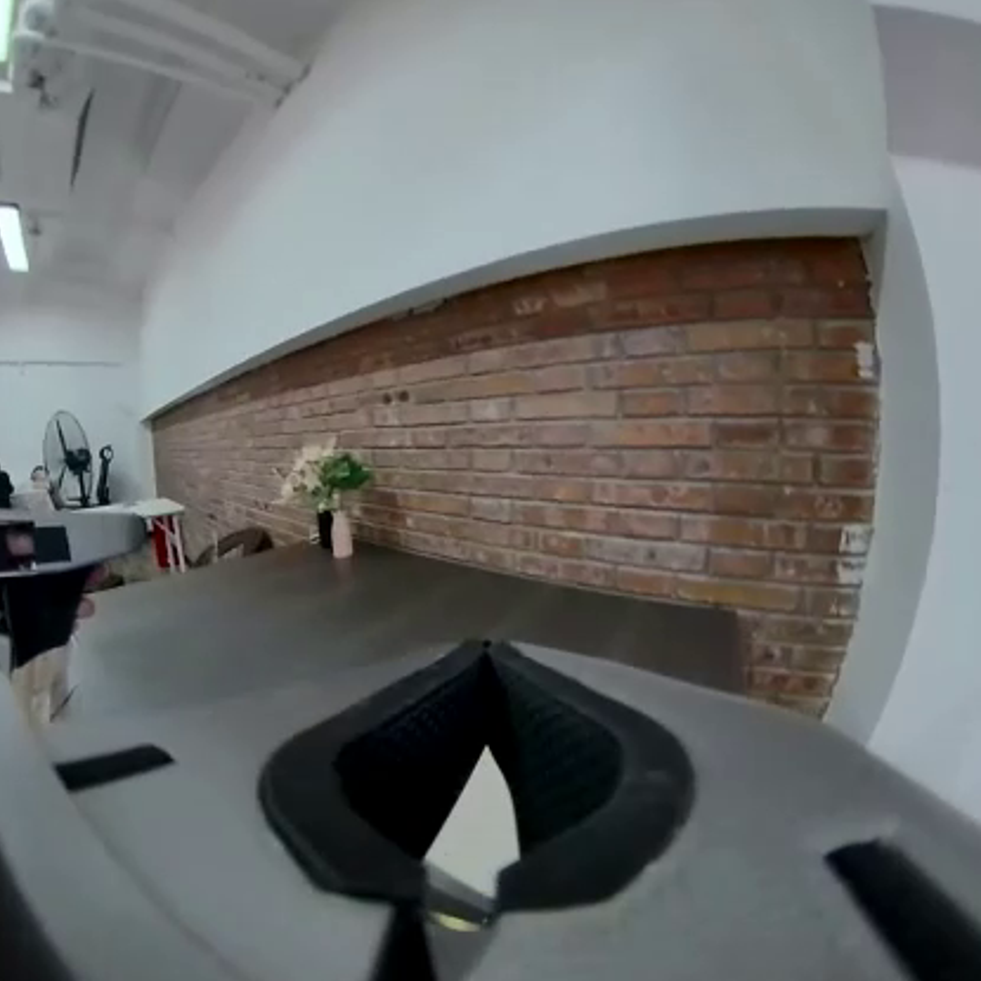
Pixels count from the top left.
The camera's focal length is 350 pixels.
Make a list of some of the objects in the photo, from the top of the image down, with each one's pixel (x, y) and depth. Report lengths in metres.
1. white flower bouquet: [320, 473], 0.889 m
2. pink vase: [341, 533], 0.960 m

